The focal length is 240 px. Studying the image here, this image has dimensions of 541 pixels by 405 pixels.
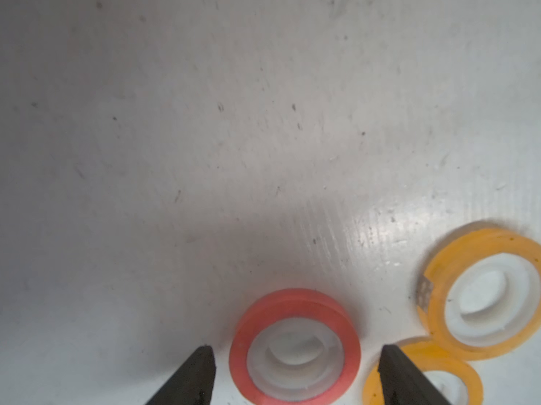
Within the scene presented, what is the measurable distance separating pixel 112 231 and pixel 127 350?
0.164ft

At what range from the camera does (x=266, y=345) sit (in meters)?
0.097

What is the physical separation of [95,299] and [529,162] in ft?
0.569

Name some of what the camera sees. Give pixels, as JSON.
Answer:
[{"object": "pink-red transparent tape", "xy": [294, 350]}]

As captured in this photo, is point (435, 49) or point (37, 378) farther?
point (37, 378)

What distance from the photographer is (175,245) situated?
3.70 inches

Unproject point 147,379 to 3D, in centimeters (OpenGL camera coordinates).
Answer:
(-5.4, -7.3, -10.8)

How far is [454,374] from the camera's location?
102mm

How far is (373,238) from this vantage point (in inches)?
3.65

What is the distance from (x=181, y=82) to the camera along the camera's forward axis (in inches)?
3.23

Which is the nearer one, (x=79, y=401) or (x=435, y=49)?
(x=435, y=49)

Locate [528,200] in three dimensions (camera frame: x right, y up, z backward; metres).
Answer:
(0.100, 0.001, -0.088)

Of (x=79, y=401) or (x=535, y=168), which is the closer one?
(x=535, y=168)

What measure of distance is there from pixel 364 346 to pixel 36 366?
140 millimetres

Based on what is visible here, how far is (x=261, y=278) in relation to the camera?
0.097 meters

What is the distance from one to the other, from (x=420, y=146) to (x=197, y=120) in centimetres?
7.8

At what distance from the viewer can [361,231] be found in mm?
92

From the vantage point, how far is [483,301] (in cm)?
9.7
